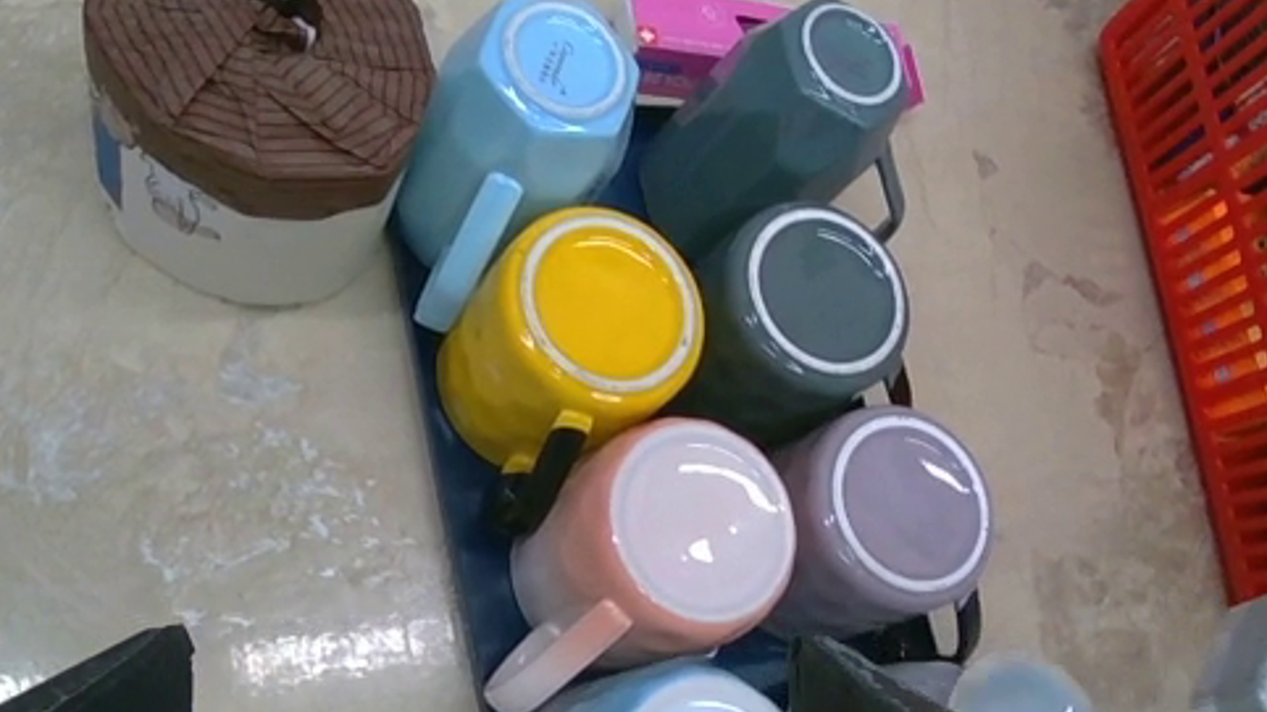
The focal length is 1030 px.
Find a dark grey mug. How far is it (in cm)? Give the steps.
Location: (803, 292)
Endpoints: (777, 442), (816, 206)
Span in the image = √((816 - 777)² + (442 - 206)²) = 239 px
True span ≈ 9.7 cm
Depth = focal length · true span / span in the image = 1030 · 9.7 / 239 = 41.8 cm
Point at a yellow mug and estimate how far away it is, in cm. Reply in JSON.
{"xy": [574, 337], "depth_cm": 36.7}
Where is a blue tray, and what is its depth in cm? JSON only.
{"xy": [492, 626], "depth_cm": 41.4}
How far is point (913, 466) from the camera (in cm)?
39.9
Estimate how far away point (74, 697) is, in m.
0.111
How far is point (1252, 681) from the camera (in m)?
0.254
